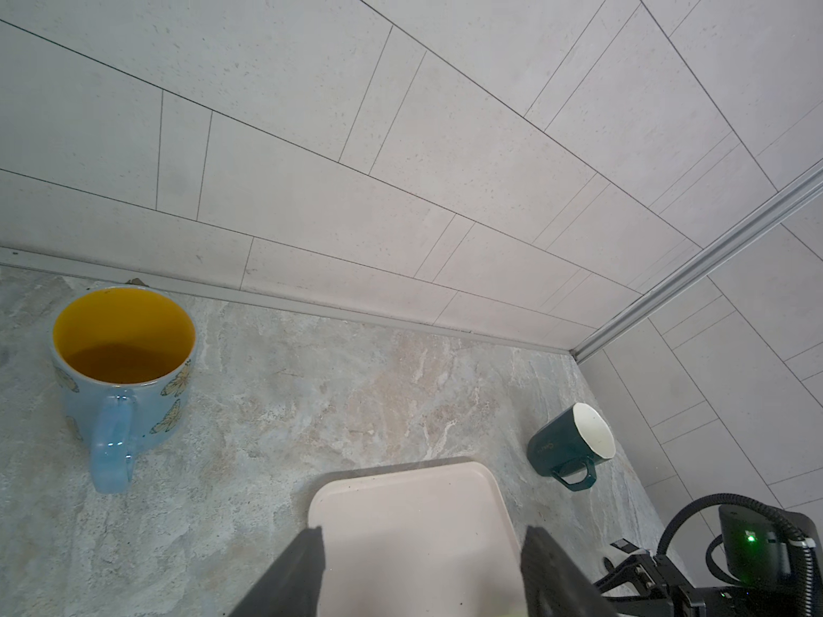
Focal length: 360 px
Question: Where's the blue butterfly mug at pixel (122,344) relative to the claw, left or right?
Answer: left

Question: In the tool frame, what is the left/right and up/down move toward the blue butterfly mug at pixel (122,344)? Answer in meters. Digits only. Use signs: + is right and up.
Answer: -0.253, -0.051

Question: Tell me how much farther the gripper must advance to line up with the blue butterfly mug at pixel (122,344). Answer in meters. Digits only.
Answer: 0.212

